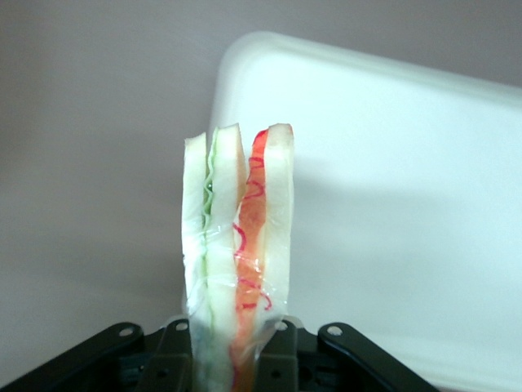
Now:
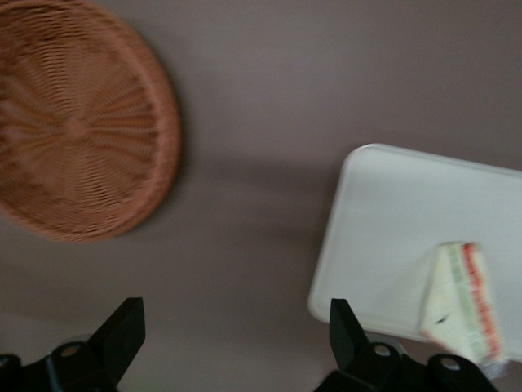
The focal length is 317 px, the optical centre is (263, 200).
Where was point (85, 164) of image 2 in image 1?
out of view
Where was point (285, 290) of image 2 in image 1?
[163, 291]
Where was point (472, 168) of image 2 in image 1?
[451, 95]
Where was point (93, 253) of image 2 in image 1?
out of view
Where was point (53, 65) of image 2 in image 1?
out of view
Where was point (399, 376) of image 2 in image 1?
on the gripper
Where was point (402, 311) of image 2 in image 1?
hidden
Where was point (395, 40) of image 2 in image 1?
out of view
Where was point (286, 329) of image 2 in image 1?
hidden
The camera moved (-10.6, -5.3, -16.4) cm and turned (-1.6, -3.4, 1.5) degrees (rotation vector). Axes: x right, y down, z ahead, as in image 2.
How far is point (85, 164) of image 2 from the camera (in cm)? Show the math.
Match in image 1: out of view, so can't triangulate
Depth by eye ≈ 43.1 cm
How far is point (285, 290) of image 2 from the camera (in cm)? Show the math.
Match in image 1: (163, 291)
Lens distortion: small
With the camera's turn undone = (163, 291) rotated by (1.6, 3.4, -1.5) degrees = (186, 282)
Disparity in x = 186 − 285 = -99 px
Pixels from centre = 186 − 263 = -77 px
Depth = (focal length × move right − pixels from centre × move ahead) ÷ disparity = (317 × (-10.6) − (-77) × (-16.4)) ÷ (-99) = (-3360.2 − 1262.8) ÷ (-99) = -4623 ÷ (-99) = 46.7 cm
